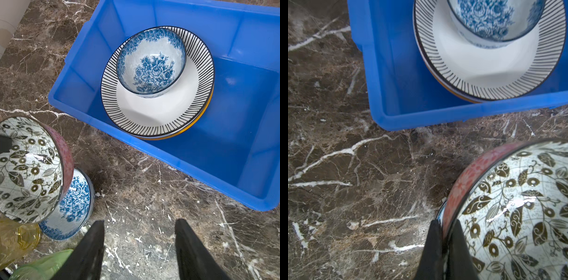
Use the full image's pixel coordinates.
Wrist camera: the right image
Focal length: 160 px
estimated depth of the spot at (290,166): 24.7 centimetres.
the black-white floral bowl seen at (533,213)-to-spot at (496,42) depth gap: 5.0 centimetres.
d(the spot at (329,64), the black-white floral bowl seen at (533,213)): 31.5 centimetres.
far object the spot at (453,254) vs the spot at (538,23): The spot at (538,23).
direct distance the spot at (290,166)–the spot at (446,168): 22.6 centimetres.
